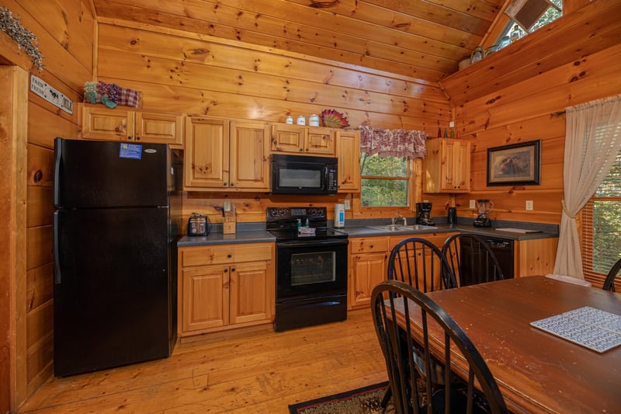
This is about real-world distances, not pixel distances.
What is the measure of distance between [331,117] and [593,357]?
281 centimetres

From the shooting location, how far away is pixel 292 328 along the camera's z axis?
2.53 m

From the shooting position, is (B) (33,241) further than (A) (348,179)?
No

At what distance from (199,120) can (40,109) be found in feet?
3.50

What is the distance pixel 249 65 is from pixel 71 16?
1515 millimetres

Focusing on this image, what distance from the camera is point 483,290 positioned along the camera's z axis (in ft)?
4.66

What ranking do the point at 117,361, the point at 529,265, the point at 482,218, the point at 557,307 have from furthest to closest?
the point at 482,218
the point at 529,265
the point at 117,361
the point at 557,307

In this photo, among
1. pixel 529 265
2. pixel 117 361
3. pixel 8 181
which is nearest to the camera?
pixel 8 181

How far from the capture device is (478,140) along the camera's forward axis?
3.71 m

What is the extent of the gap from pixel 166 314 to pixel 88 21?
2739mm

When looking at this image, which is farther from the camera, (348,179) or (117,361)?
(348,179)

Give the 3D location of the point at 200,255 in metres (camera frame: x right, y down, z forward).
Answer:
(-0.94, 0.42, 2.29)

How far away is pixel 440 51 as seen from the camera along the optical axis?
3.48 meters

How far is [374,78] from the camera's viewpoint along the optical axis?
3564mm

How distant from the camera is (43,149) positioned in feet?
6.12

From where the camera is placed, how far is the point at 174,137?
243 cm

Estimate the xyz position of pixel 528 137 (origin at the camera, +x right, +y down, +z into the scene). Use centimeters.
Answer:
(253, -81, 312)

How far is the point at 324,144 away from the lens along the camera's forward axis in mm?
2941

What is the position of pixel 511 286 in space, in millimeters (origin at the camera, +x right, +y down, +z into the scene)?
(1110, 438, 1485)

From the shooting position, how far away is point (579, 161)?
2617mm

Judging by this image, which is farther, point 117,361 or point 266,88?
point 266,88

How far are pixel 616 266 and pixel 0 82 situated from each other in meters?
3.55

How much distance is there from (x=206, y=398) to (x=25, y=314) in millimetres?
1247
